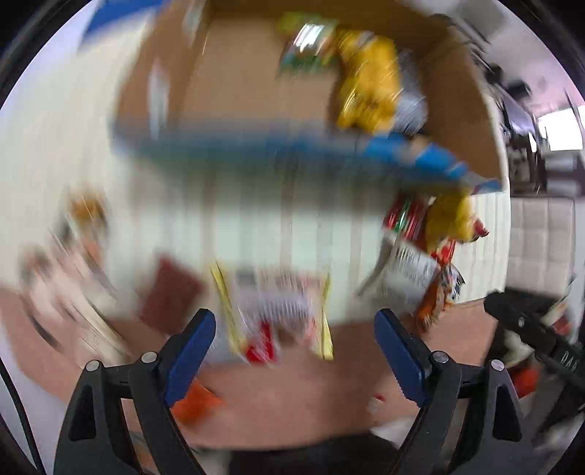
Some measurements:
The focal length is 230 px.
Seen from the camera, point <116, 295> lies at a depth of twenty-three centimetres.
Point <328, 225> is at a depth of twenty-seven centimetres.
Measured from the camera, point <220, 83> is twenty centimetres away.
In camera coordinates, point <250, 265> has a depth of twenty-six centimetres.
